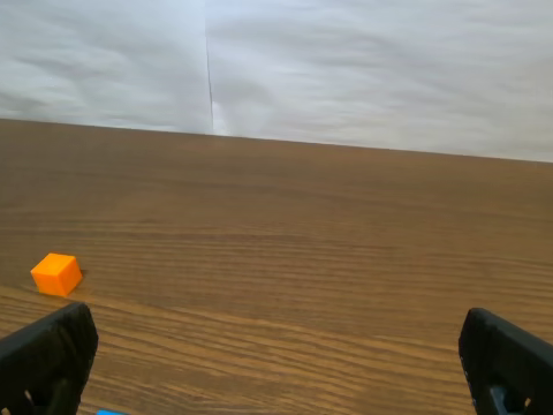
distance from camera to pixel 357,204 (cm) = 48
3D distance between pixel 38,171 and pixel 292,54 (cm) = 41
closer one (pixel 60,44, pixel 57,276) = pixel 57,276
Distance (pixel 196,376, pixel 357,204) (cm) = 29
